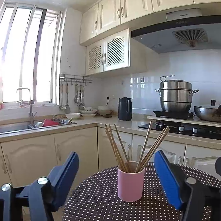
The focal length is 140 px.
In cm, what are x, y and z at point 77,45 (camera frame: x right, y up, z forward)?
(-46.2, 90.4, 170.7)

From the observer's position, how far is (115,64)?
144.5cm

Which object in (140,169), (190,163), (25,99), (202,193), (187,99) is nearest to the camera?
(202,193)

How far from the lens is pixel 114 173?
0.531 m

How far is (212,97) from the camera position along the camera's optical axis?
1.020m

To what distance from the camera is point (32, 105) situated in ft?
4.466

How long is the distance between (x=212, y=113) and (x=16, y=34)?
2100 millimetres

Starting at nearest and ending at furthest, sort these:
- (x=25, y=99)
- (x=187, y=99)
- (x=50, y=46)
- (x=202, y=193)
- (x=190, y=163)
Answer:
(x=202, y=193) < (x=190, y=163) < (x=187, y=99) < (x=25, y=99) < (x=50, y=46)

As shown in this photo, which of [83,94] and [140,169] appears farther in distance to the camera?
[83,94]

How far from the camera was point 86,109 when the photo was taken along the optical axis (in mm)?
1744

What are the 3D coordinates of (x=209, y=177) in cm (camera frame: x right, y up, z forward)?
(41.3, -27.3, 40.6)

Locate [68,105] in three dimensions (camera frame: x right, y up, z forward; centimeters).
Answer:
(-53.7, 7.1, 168.6)

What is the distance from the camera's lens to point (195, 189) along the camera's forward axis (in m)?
0.062

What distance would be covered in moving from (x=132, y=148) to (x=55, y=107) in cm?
105.0

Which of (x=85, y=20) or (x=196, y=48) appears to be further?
(x=85, y=20)

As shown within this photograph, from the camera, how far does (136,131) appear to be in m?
0.965

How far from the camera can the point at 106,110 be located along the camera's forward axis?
1772 millimetres

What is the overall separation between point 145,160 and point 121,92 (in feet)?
5.003

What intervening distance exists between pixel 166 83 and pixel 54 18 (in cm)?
175.6

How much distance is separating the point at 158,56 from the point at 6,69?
1.743 m

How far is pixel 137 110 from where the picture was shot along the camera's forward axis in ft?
5.504

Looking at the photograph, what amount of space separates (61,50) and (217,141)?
5.984 ft

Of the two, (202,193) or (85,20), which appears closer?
(202,193)
